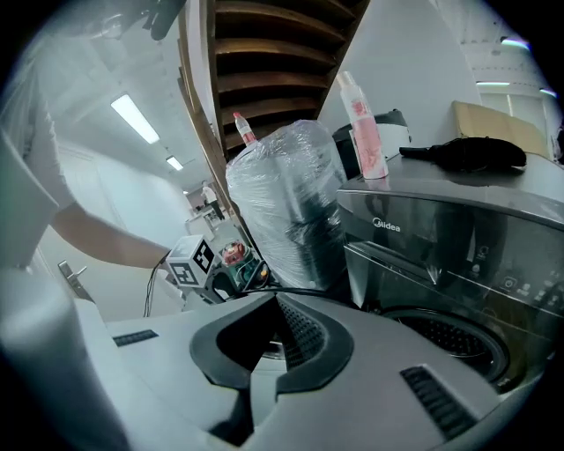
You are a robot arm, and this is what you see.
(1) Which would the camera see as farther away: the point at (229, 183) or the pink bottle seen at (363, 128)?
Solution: the point at (229, 183)
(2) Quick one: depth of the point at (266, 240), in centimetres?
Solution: approximately 80.5 centimetres
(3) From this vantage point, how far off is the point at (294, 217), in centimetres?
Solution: approximately 59.1 centimetres
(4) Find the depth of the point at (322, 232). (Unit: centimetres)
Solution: approximately 61.3 centimetres
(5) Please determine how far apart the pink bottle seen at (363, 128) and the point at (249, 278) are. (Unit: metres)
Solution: approximately 1.229 metres
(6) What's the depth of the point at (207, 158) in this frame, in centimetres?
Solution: approximately 109.5 centimetres
